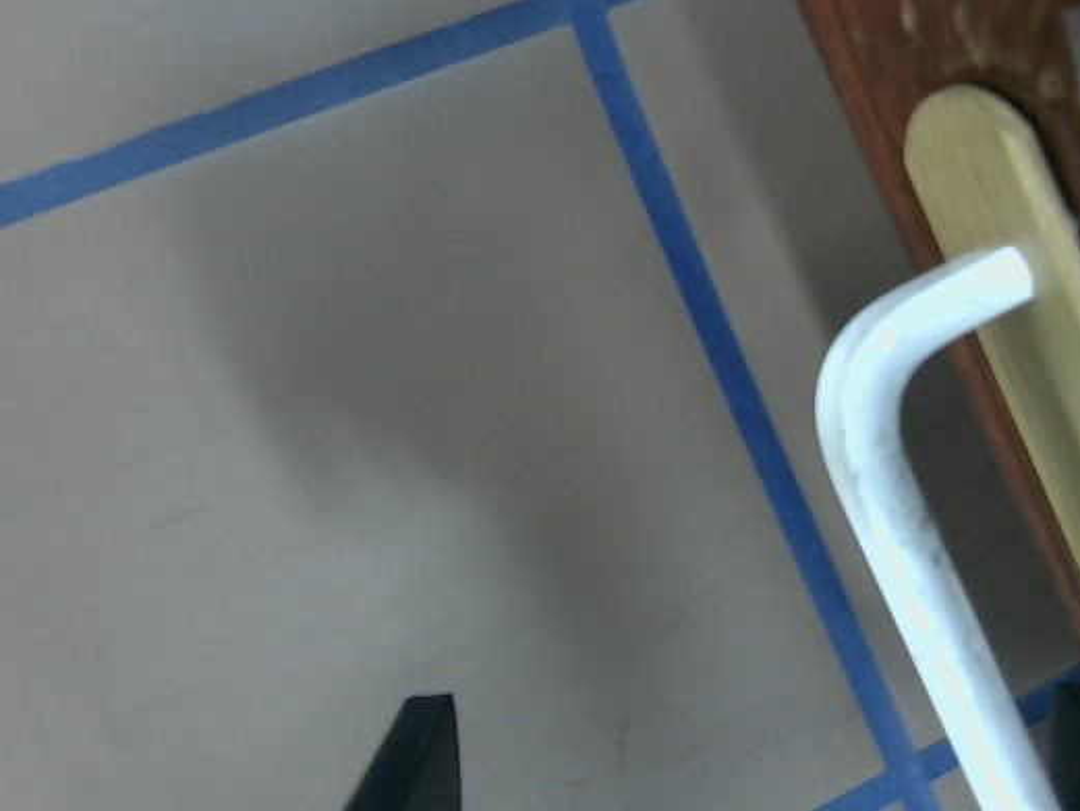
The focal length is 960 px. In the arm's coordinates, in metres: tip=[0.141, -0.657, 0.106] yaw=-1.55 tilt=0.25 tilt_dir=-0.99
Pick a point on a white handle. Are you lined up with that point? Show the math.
White handle: pixel (892, 488)
Spot straight below the gripper: (636, 585)
Gap right in the picture ≈ 0.012 m
Gap up in the picture ≈ 0.040 m
Picture right, in the arm's axes = (cos(yaw), sin(yaw)) = (cos(-1.55), sin(-1.55)) = (0.021, -1.000)
Picture up, in the arm's axes = (-sin(yaw), cos(yaw)) = (1.000, 0.021)
Move = gap right · picture right + gap up · picture up = 0.012 · (0.021, -1.000) + 0.040 · (1.000, 0.021) = (0.040, -0.011) m
New position = tip + move = (0.141, -0.657) + (0.040, -0.011) = (0.181, -0.668) m
Distance to move = √(0.040² + (-0.011)²) = 0.041 m
Lined up (within 0.02 m)? 0.041 ≥ 0.02, so no
